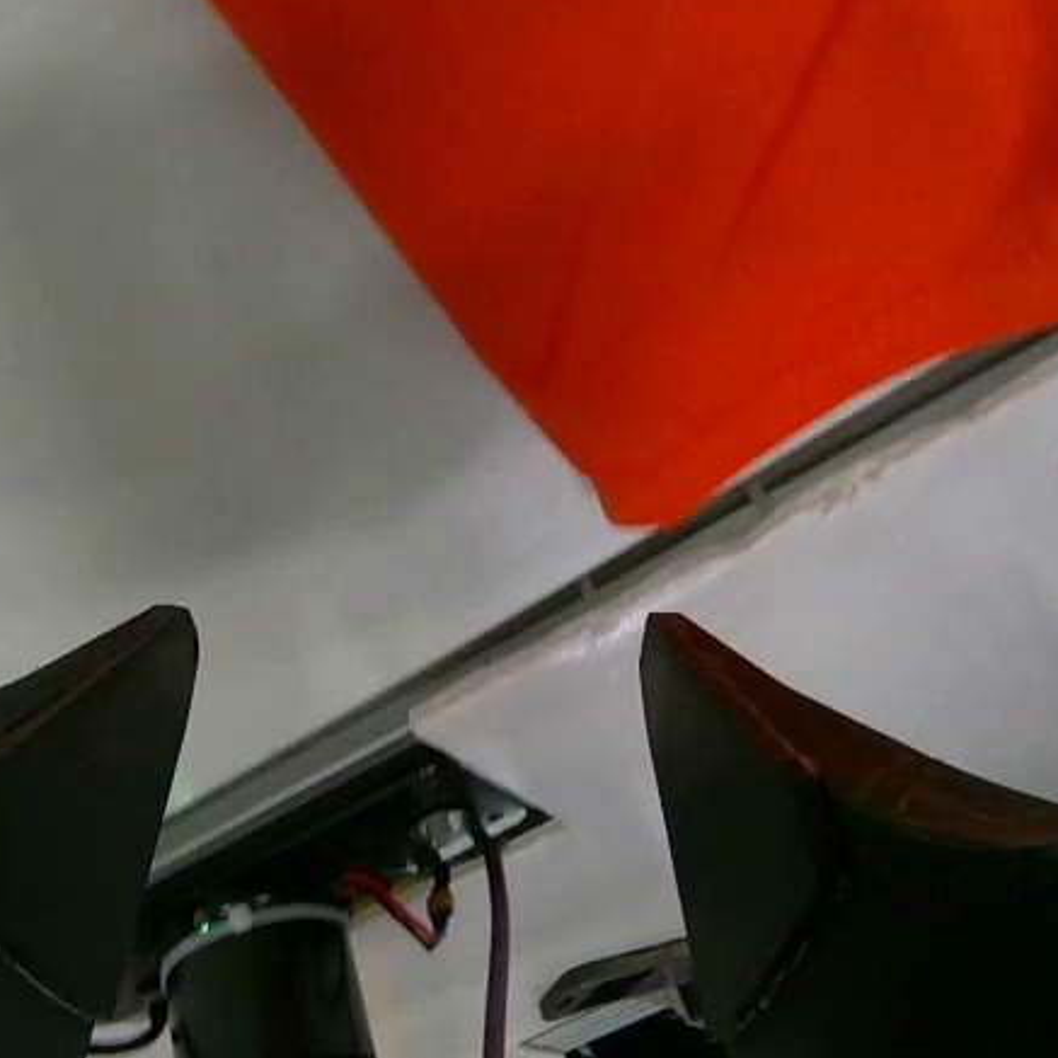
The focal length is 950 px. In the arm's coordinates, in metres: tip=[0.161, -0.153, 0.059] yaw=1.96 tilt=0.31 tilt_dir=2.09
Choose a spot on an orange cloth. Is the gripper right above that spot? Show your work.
Orange cloth: at (710, 182)
Going straight down, the gripper lands at: (338, 418)
Offset right in the picture: about 0.066 m
Offset up in the picture: about 0.041 m
Picture right, in the arm's axes = (cos(yaw), sin(yaw)) = (cos(1.96), sin(1.96)) = (-0.379, 0.925)
Picture up, in the arm's axes = (-sin(yaw), cos(yaw)) = (-0.925, -0.379)
Move = offset right * picture right + offset up * picture up = 0.066 * (-0.379, 0.925) + 0.041 * (-0.925, -0.379) = (-0.063, 0.046) m
Goal = tip + move = (0.161, -0.153) + (-0.063, 0.046) = (0.098, -0.107) m
Distance to move = sqrt((-0.063)^2 + 0.046^2) = 0.078 m
Lined up (within 0.02 m)? 0.078 >= 0.02, so no
